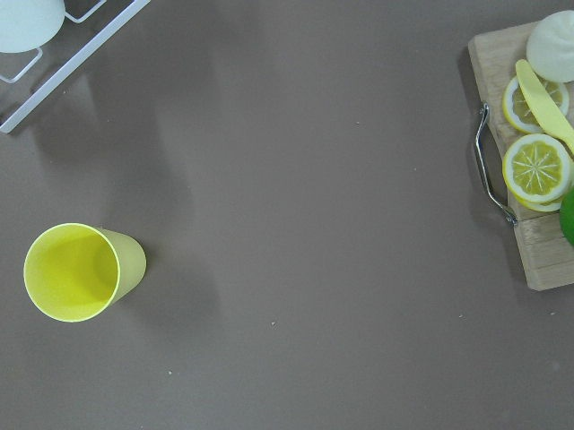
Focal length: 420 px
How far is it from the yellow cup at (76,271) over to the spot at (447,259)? Just about 339 mm.
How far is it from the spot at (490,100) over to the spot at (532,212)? Just about 107 mm.
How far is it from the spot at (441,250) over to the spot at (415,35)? Just about 206 mm.
